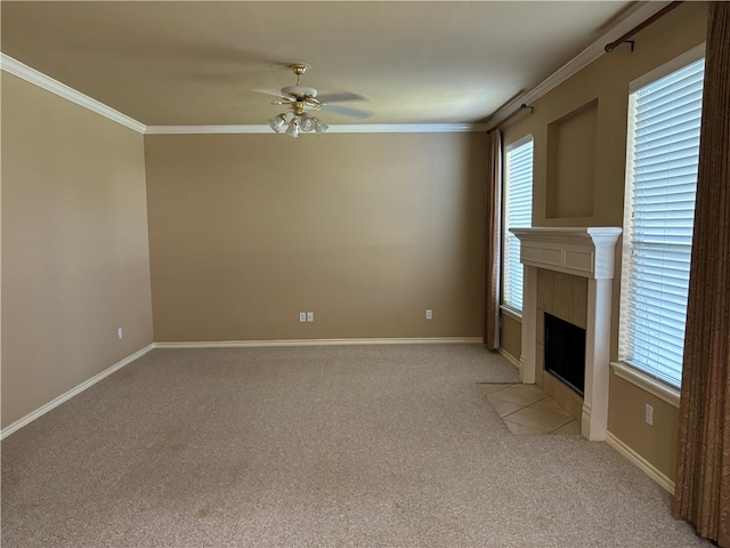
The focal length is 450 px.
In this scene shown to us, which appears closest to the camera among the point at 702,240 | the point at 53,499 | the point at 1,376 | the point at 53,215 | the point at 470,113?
the point at 702,240

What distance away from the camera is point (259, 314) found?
5.71 metres

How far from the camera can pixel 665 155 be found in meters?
2.50

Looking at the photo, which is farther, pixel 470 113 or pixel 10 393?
pixel 470 113

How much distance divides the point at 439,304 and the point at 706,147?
3867mm

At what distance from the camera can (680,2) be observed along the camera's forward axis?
2.29 m

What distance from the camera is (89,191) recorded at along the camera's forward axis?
14.2 ft

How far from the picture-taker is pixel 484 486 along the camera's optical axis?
100 inches

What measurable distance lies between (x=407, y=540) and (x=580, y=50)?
10.8ft

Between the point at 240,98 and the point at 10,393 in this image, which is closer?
the point at 10,393

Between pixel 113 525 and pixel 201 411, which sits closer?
pixel 113 525

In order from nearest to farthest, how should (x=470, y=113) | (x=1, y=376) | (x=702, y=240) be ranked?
(x=702, y=240) → (x=1, y=376) → (x=470, y=113)

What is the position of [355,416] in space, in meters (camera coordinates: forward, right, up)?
(3.54, -0.08, -1.12)

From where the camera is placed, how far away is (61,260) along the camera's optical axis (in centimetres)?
388

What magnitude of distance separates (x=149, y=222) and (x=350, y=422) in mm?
3790

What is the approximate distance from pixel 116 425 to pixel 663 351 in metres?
3.76

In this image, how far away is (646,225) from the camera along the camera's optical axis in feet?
8.80

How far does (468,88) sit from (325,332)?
3.30 meters

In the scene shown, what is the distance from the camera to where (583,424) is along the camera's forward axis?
318 cm

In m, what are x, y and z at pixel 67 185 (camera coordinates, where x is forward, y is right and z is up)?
(3.99, -2.64, 0.79)

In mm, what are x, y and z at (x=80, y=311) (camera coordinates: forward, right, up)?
(4148, -2632, -343)

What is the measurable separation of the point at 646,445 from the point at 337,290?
3.74 m

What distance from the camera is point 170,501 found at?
95.5 inches
